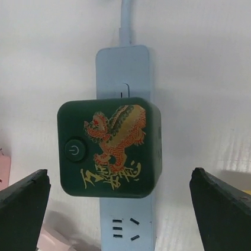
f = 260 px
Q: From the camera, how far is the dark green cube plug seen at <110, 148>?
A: The image puts the dark green cube plug seen at <110, 148> at a depth of 5.6 in.
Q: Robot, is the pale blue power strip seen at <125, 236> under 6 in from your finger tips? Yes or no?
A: Yes.
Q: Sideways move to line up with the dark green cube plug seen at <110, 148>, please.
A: Compared with the fingertips, the dark green cube plug seen at <110, 148> sits off to the side by 0.2 in left.
